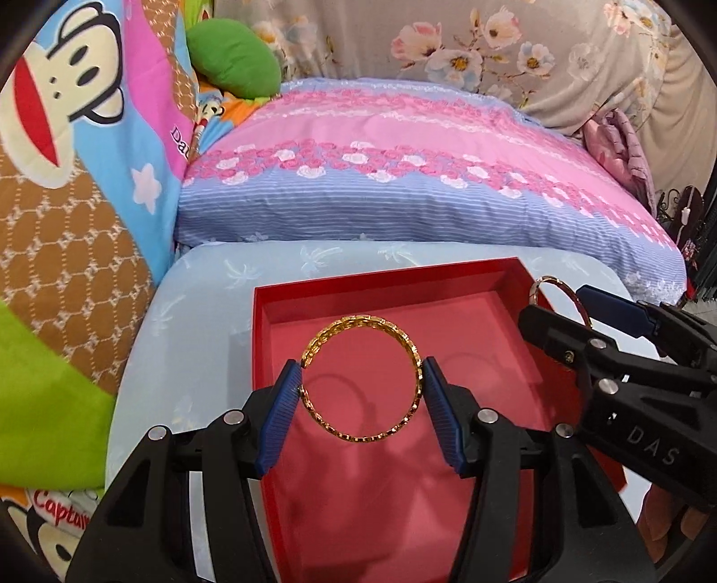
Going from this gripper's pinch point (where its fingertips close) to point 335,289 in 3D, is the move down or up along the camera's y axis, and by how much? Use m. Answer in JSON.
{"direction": "up", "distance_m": 0.036}

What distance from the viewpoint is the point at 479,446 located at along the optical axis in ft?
0.211

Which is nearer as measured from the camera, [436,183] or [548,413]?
[548,413]

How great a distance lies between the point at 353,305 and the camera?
233 mm

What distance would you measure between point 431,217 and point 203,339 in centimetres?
29.6

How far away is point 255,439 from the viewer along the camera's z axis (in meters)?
0.067

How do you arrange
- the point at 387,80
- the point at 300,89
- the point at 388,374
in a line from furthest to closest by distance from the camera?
the point at 387,80
the point at 300,89
the point at 388,374

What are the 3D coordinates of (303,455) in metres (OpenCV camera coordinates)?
(-0.038, 0.114, 0.164)

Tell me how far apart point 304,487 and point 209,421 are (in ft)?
0.287

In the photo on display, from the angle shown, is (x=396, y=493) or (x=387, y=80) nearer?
(x=396, y=493)

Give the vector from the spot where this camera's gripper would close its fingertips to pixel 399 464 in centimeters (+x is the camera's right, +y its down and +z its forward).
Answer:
(2.9, 8.6, 3.3)

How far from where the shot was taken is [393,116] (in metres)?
0.530

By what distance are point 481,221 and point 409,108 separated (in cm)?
47.1

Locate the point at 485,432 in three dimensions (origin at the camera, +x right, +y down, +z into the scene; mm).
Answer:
(36, 40, 65)

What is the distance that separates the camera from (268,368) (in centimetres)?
19.3

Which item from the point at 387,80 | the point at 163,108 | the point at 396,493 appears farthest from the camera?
the point at 387,80

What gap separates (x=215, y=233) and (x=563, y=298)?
0.457 m

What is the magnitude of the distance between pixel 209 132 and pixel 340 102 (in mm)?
364

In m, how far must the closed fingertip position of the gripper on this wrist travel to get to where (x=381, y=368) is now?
0.086

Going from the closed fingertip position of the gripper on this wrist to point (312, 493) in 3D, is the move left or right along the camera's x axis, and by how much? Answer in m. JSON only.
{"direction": "left", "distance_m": 0.031}

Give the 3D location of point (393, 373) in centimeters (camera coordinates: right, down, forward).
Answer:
(2.7, 6.5, 20.9)

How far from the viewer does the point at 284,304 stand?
21.6 cm

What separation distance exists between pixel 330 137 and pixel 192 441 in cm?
47.0

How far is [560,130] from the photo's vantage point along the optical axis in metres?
0.765

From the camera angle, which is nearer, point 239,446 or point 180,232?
point 239,446

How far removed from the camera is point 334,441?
0.567ft

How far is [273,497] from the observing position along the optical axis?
11.9 centimetres
